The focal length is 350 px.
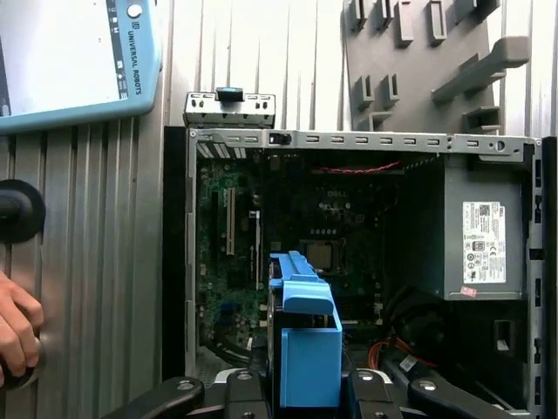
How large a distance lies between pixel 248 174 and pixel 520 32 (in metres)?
0.451

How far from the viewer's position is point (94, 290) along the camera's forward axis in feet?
1.496

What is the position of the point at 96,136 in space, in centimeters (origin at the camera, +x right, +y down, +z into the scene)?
(-24.6, -10.4, 46.0)

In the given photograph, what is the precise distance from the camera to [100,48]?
16.94 inches

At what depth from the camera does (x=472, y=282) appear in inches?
12.78

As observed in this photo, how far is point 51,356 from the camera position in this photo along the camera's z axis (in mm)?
451

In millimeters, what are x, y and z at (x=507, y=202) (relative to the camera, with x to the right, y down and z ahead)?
(219, -12, 328)

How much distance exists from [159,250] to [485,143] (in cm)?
39.6

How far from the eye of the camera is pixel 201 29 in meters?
0.471

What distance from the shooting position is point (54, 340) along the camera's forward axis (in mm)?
452

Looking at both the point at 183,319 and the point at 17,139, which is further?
the point at 17,139

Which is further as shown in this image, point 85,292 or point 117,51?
point 85,292

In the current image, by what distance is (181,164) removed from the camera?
29.5cm

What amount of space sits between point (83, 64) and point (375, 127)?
387mm

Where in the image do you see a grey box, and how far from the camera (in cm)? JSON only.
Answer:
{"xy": [484, 236], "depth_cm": 32.6}

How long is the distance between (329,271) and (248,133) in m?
0.232

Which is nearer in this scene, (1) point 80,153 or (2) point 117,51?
(2) point 117,51

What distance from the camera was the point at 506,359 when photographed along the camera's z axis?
1.192 ft
